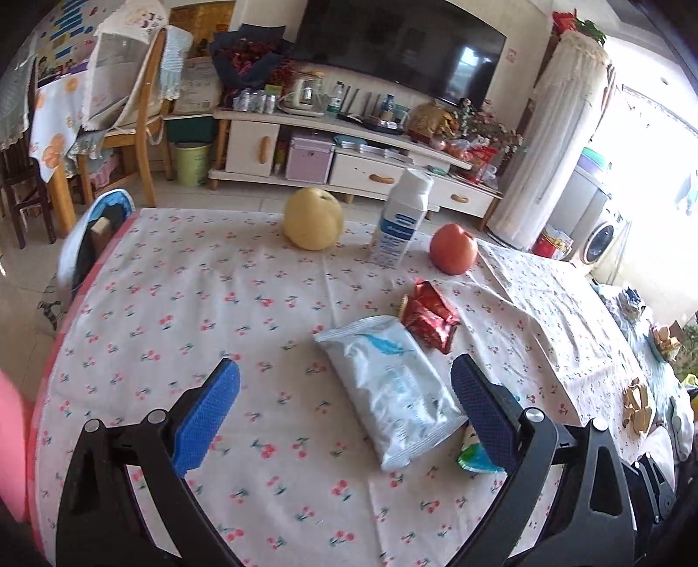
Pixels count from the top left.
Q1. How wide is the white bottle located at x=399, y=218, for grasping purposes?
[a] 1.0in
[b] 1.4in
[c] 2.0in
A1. c

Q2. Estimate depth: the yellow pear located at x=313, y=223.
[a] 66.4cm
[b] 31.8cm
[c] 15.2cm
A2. b

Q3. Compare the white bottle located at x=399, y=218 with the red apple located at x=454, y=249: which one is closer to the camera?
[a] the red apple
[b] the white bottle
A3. b

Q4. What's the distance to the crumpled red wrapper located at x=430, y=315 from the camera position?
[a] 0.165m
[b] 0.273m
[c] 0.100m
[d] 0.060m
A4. b

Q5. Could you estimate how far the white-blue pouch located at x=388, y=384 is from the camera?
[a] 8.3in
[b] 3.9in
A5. a

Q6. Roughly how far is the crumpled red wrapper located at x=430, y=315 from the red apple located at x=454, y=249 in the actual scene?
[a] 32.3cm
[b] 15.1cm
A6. b

